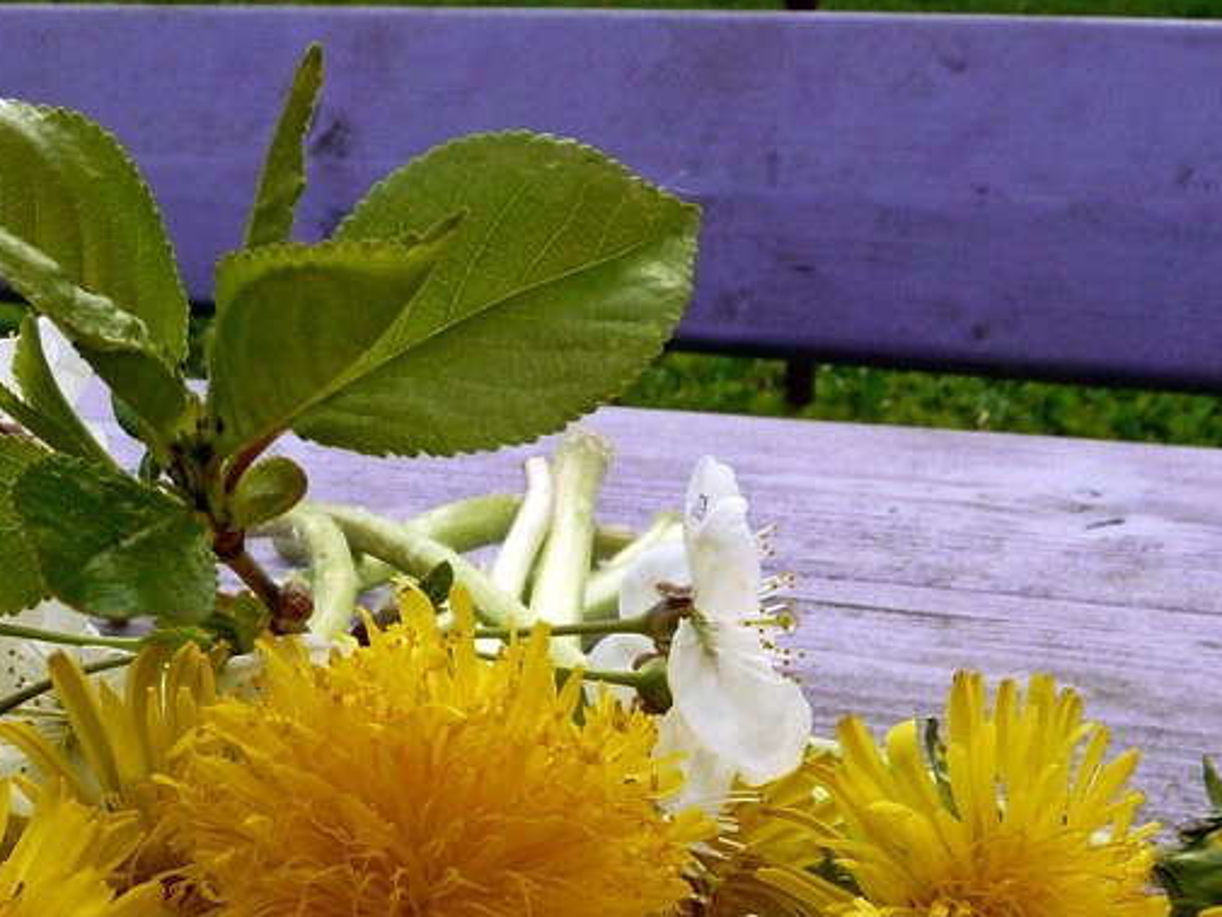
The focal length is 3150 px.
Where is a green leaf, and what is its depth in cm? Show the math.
Position in the image: (514, 298)
Opposite edges: (330, 441), (649, 185)
Span in the image = sqrt((649 - 330)**2 + (441 - 185)**2) = 409 px
Real span ~ 3.1 cm
Distance from the camera = focal length * real span / span in the image = 3150 * 3.1 / 409 = 23.9 cm
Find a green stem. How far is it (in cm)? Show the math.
Position in the image: (569, 538)
Opposite edges: (552, 656), (581, 429)
Span in the image = sqrt((581 - 552)**2 + (656 - 429)**2) = 229 px
Real span ~ 2.4 cm
Distance from the camera = focal length * real span / span in the image = 3150 * 2.4 / 229 = 33.0 cm
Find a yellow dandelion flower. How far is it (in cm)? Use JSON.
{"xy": [434, 913], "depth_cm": 22.8}
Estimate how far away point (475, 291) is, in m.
0.238
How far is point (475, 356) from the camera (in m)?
0.240
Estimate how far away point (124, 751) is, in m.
0.242
